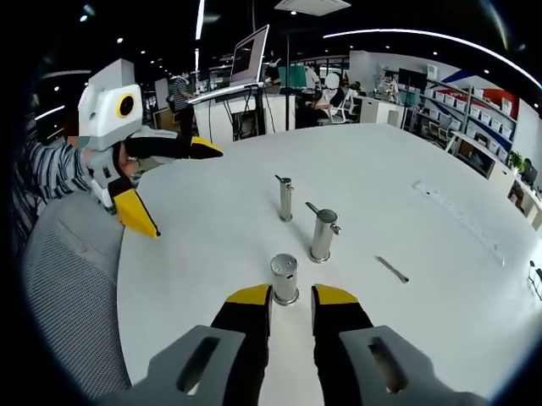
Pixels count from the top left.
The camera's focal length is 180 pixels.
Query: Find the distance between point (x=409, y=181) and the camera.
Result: 33.1 cm
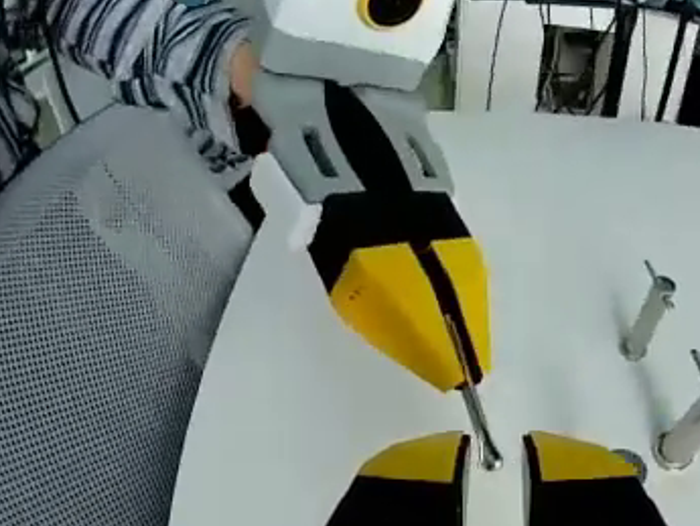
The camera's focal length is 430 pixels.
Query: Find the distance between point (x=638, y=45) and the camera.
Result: 143.0 cm
